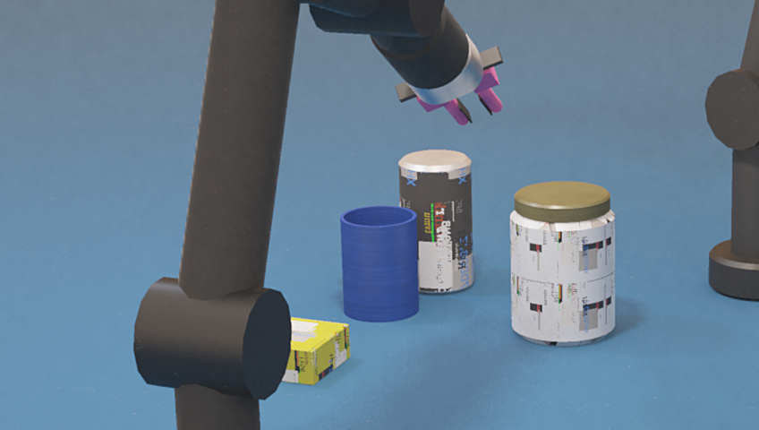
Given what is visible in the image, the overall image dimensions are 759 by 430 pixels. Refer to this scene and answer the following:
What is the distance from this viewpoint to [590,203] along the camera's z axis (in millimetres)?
1739

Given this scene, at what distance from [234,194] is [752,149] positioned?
691 millimetres

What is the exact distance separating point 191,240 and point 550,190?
548mm

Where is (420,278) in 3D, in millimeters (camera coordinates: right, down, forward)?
(37, 57, 1904)

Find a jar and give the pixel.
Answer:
[562, 263]

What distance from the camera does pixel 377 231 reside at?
71.56 inches

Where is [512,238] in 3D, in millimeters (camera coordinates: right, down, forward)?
(113, 20, 1772)

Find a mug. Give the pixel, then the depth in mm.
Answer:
[379,263], 1826 mm

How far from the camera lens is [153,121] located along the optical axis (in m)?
2.601

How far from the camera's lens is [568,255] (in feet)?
5.708

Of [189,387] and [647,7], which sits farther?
[647,7]

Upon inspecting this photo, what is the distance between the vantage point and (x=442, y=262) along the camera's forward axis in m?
1.896

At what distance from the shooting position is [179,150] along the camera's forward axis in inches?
96.76

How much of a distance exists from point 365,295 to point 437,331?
0.241ft

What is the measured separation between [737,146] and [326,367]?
1.384 ft

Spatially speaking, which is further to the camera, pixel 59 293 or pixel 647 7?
pixel 647 7

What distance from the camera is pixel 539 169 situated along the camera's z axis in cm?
232.1

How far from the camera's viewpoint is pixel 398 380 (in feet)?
5.584
